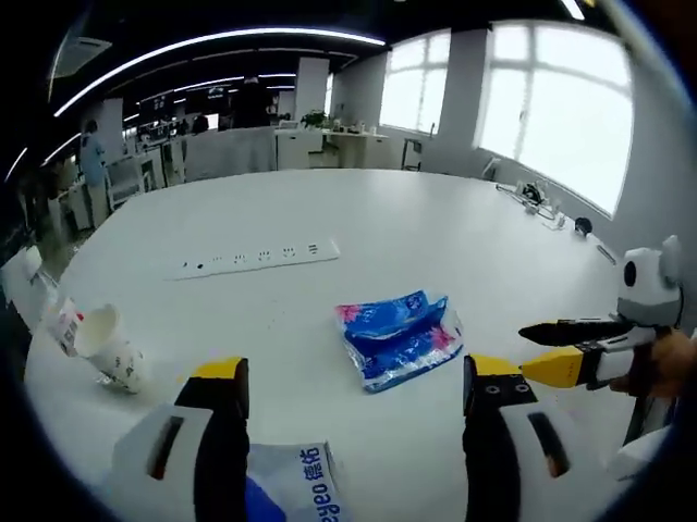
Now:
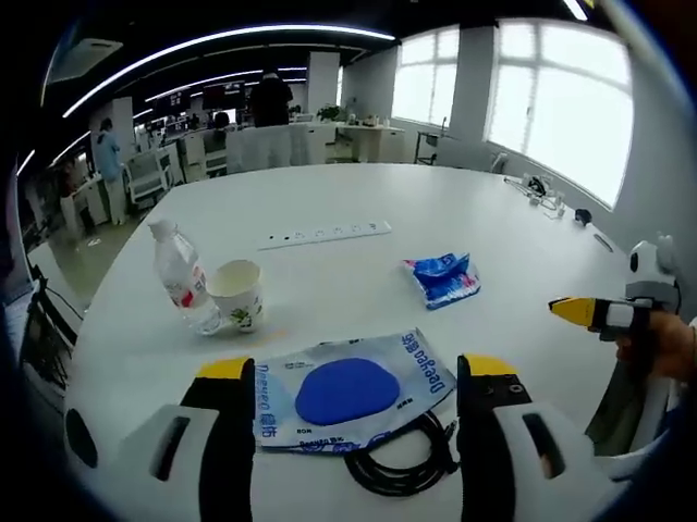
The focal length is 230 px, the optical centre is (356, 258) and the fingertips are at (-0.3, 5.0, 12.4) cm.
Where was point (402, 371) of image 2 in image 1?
[292, 505]
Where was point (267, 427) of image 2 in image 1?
out of view
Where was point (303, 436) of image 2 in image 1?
out of view
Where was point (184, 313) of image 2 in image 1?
[73, 361]
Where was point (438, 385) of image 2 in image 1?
out of view
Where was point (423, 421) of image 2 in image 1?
out of view
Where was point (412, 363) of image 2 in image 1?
[307, 499]
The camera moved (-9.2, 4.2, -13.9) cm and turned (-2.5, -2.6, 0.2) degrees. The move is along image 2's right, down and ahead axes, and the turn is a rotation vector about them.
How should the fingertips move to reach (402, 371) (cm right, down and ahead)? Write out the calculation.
In image 1: (292, 505)
Lens distortion: too large to triangulate
Estimated depth ≈ 23.0 cm
Right of the camera ≈ 5.1 cm
Down from the camera ≈ 12.5 cm
From the fingertips = (right, down, depth) - fingertips = (5.1, 12.5, 23.0) - (-0.3, 5.0, 12.4) = (5.4, 7.5, 10.6) cm
Between the fingers? no
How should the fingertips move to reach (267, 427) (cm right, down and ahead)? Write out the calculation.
In image 1: out of view, so can't triangulate
Estimated depth ≈ 16.7 cm
Right of the camera ≈ -8.7 cm
Down from the camera ≈ 16.6 cm
From the fingertips = (right, down, depth) - fingertips = (-8.7, 16.6, 16.7) - (-0.3, 5.0, 12.4) = (-8.4, 11.6, 4.3) cm
Between the fingers? no
